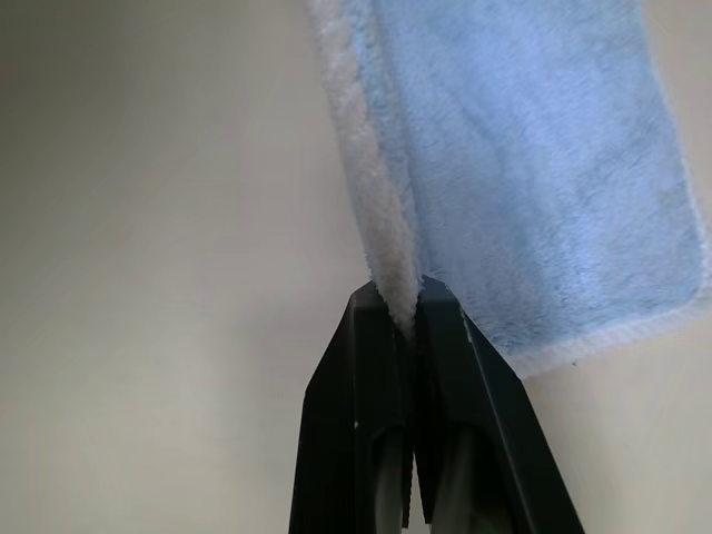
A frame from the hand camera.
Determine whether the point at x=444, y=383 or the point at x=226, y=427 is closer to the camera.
the point at x=444, y=383
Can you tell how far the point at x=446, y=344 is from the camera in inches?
about 2.6 inches
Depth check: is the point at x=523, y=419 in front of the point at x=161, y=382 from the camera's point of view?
yes
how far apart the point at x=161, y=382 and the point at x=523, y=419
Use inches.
about 3.9 inches
